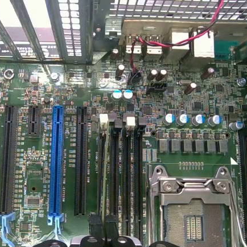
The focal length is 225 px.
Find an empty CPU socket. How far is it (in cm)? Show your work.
Location: (194, 218)
Endpoints: (162, 211), (233, 211)
Size in the image = 233 − 162 = 71 px
Real size ≈ 6.0 cm
Distance from the camera = focal length × real size / size in the image = 225 × 6.0 / 71 = 19.0 cm
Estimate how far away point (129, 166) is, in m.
0.192
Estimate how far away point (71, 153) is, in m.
0.193
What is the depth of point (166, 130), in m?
0.197
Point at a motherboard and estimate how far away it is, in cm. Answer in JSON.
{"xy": [41, 228], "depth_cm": 18.5}
